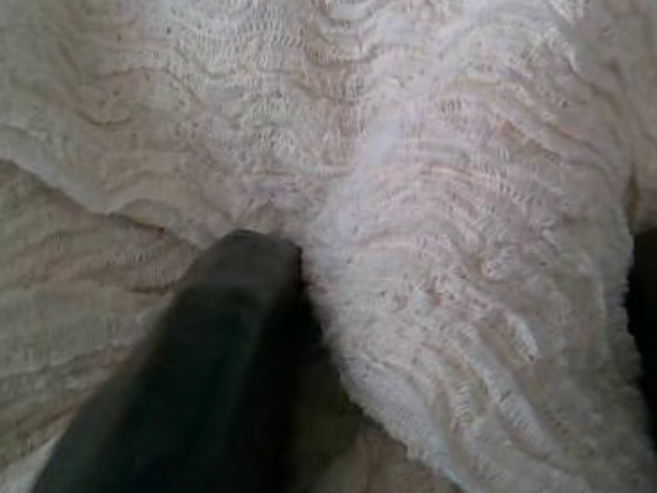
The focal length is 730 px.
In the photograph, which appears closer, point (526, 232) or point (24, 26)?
point (526, 232)

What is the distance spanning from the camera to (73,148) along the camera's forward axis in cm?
9.3

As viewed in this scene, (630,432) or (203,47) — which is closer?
(630,432)

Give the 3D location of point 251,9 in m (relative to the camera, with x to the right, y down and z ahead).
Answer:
(-0.010, -0.031, 0.097)

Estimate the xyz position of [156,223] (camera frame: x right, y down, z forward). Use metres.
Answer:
(-0.021, -0.003, 0.095)

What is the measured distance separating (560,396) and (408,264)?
1.8 centimetres

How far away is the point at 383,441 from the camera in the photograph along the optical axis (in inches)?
2.83

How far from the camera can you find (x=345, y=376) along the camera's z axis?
0.240 ft

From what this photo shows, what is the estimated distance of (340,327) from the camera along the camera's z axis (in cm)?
7.3

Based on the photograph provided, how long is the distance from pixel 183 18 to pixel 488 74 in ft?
0.14

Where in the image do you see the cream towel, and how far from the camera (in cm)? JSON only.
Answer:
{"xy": [360, 60], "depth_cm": 9.3}

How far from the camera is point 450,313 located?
66 mm

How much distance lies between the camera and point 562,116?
0.08m

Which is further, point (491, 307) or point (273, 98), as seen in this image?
point (273, 98)

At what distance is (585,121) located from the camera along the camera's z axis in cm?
7.8

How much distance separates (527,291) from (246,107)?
0.05 m

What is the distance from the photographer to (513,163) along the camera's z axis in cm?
7.2

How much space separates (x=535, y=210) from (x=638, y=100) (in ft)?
0.09
